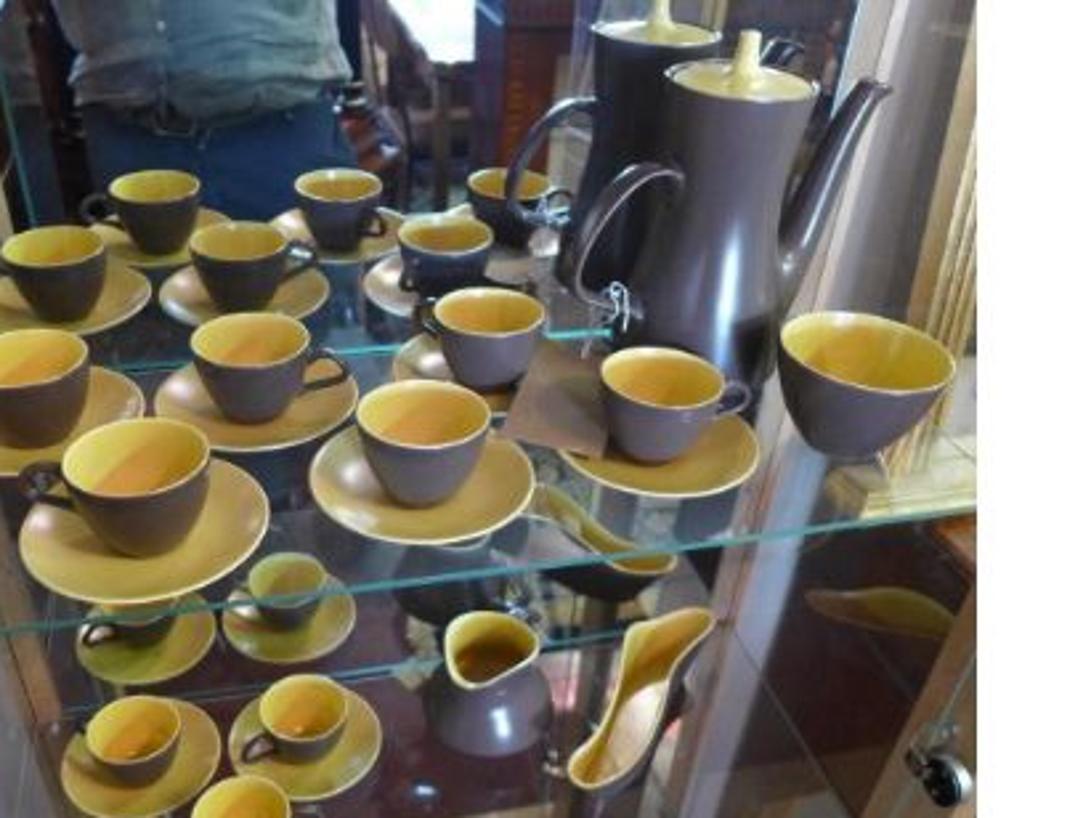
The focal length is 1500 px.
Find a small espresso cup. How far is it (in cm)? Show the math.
Location: (131, 482)
Opposite edges: (22, 484), (208, 482)
Apparent span = sqrt((208 - 22)^2 + (484 - 482)^2) = 186 px
Real span ≈ 9.8 cm
Depth = focal length * real span / apparent span = 1500 * 9.8 / 186 = 79.0 cm
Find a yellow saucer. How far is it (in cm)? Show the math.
Location: (147, 577)
Opposite edges: (27, 569), (266, 524)
Apparent span = sqrt((266 - 27)^2 + (569 - 524)^2) = 243 px
Real span ≈ 12.8 cm
Depth = focal length * real span / apparent span = 1500 * 12.8 / 243 = 79.0 cm
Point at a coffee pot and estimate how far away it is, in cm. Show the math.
Location: (723, 211)
Opposite edges: (662, 343), (787, 73)
Apparent span = sqrt((787 - 662)^2 + (343 - 73)^2) = 298 px
Real span ≈ 16.7 cm
Depth = focal length * real span / apparent span = 1500 * 16.7 / 298 = 84.1 cm
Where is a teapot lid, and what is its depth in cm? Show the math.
Location: (744, 75)
Opposite edges: (670, 70), (816, 86)
Apparent span = sqrt((816 - 670)^2 + (86 - 70)^2) = 147 px
Real span ≈ 7.9 cm
Depth = focal length * real span / apparent span = 1500 * 7.9 / 147 = 80.6 cm
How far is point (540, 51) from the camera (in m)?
0.98
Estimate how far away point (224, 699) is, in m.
1.09
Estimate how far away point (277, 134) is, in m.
0.97
